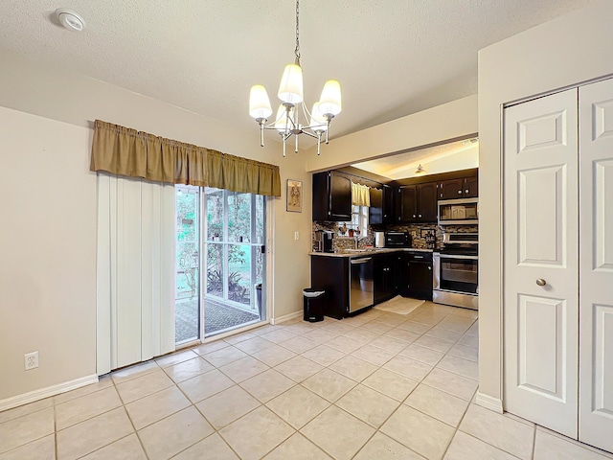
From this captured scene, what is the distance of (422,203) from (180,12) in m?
4.88

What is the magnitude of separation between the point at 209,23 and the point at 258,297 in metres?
3.29

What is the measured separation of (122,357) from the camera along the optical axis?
95.4 inches

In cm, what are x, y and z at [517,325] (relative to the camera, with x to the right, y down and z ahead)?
(146, 66, 179)

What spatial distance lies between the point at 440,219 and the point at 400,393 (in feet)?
12.4

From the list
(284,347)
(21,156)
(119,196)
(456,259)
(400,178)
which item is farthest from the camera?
(400,178)

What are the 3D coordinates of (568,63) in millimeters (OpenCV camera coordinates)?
(1609, -1021, 1594)

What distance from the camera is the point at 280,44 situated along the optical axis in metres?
2.15

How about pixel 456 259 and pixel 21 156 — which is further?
pixel 456 259

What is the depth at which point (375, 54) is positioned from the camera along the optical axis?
2367mm

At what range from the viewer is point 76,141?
2168 millimetres

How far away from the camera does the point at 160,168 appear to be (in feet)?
8.43

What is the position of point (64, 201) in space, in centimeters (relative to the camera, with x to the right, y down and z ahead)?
(-197, -23, 212)

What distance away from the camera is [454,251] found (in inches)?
184

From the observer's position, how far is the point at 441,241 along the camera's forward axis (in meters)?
5.28

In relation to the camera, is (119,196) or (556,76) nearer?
(556,76)

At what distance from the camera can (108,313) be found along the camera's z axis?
2.34 metres

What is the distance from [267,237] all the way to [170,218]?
135cm

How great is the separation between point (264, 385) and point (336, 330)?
1.47 m

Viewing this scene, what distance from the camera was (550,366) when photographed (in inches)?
65.6

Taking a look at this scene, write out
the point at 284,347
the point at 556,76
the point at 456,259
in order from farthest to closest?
the point at 456,259 → the point at 284,347 → the point at 556,76

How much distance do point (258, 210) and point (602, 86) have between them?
11.3 feet

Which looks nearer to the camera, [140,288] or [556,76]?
[556,76]
